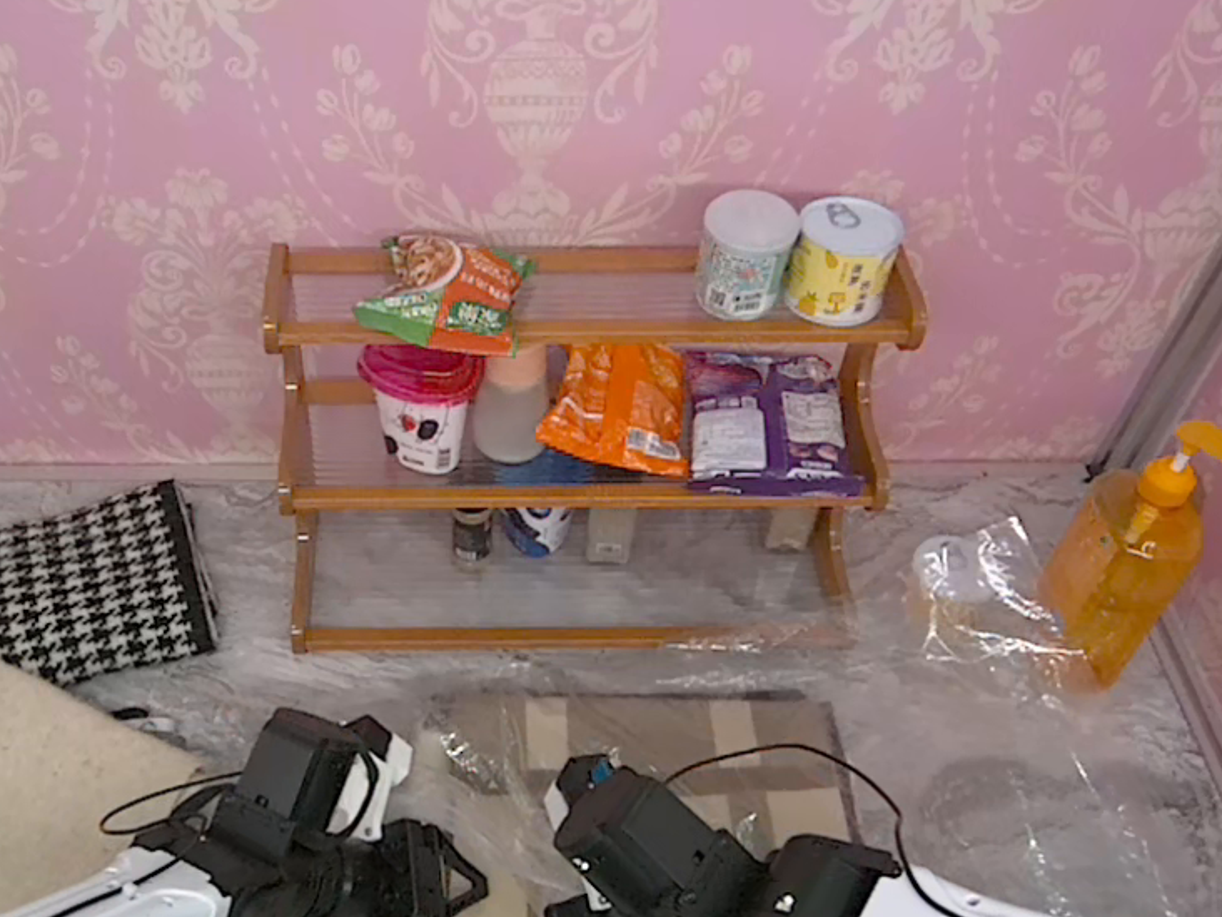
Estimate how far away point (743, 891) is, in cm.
63.4
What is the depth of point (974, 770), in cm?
101.9
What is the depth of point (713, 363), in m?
1.07
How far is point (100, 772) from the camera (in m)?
0.95
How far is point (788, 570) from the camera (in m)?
1.16
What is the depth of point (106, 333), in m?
1.14
